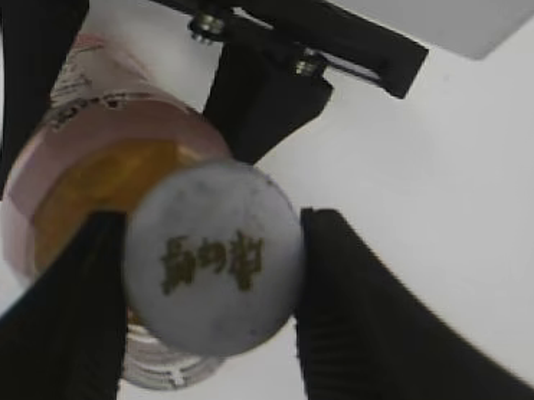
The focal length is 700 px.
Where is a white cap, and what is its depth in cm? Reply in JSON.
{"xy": [213, 253], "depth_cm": 10.1}
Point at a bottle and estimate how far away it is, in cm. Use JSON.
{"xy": [114, 134], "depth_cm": 15.8}
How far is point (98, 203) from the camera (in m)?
0.15
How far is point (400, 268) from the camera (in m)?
0.40
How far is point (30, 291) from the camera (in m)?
0.09
